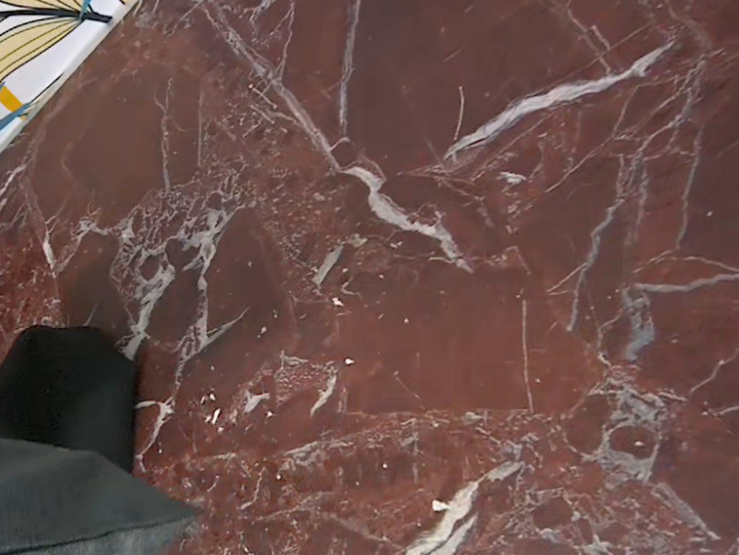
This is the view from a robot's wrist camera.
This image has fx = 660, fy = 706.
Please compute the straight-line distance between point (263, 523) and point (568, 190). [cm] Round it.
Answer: about 29cm
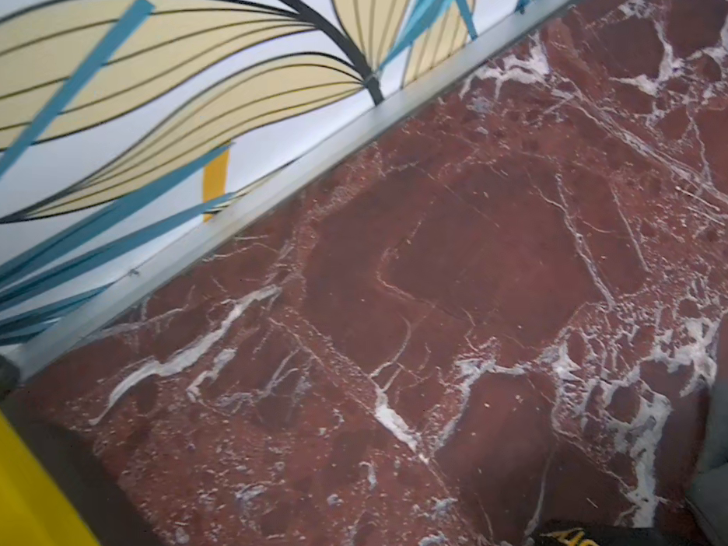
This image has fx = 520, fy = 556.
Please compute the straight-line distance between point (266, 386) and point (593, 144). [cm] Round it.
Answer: about 31cm
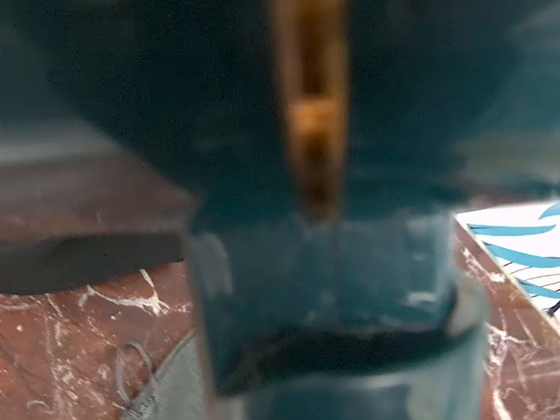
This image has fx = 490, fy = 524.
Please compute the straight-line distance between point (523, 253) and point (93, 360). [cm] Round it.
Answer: about 61cm
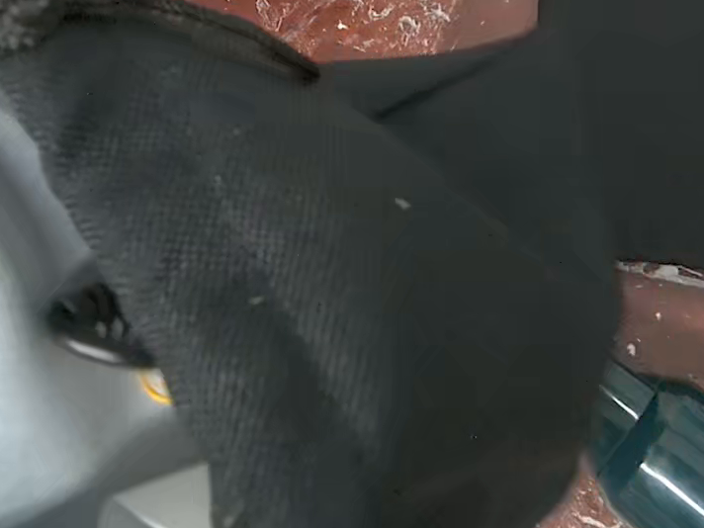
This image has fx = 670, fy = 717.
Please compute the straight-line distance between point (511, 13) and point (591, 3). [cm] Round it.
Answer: about 5cm
